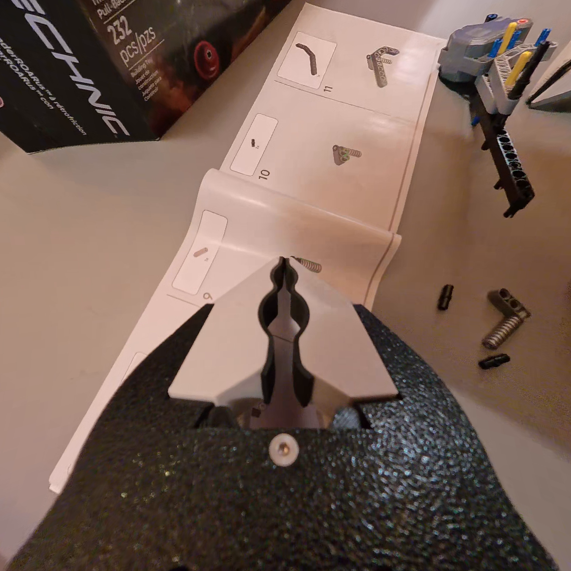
Less than 260 millimetres between the lens and the spring seen at (503, 331)?
Yes.
Along the viewing direction, how far away is the booklet seen at (309, 197)? (Unit: millimetres) Roughly is fine. Don't use digits.
One hundred sixty-two millimetres.
farther from camera: the surface at (261, 304) than the black set box seen at (77, 62)?
No.
please estimate depth for the surface at (48, 124)
(Unit: millimetres) Roughly is fine. Don't use digits.
One hundred fifty-two millimetres.
Find the distance between the black set box seen at (77, 62) and the booklet seen at (309, 197). (Unit: millimetres) Roughly is fine. Don't use digits.
One hundred forty-two millimetres.
